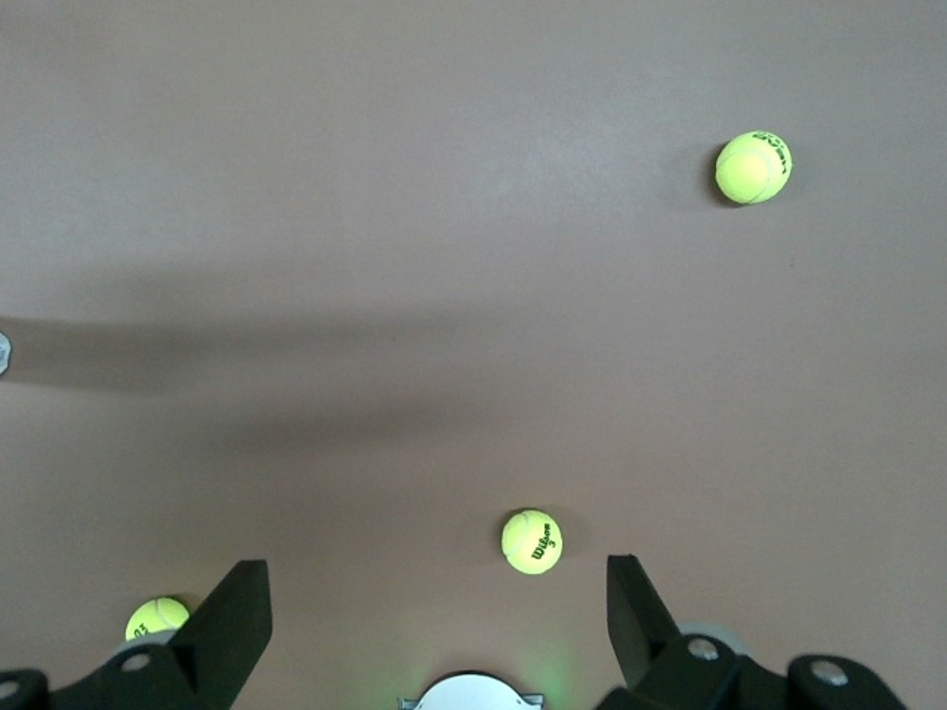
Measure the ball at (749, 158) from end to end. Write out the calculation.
Real span ≈ 6.5 cm
Endpoints: (738, 136), (769, 198)
Span in pixels = √((769 - 738)² + (198 - 136)²) = 69 px
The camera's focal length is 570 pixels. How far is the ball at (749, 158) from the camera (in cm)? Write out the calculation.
Distance = focal length · real span / span in pixels = 570 · 6.5 / 69 = 53.7 cm
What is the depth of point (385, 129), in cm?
57.9
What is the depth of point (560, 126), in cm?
57.5
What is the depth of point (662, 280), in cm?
60.7
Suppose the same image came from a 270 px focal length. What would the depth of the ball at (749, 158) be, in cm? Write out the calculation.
Distance = focal length · real span / span in pixels = 270 · 6.5 / 69 = 25.4 cm
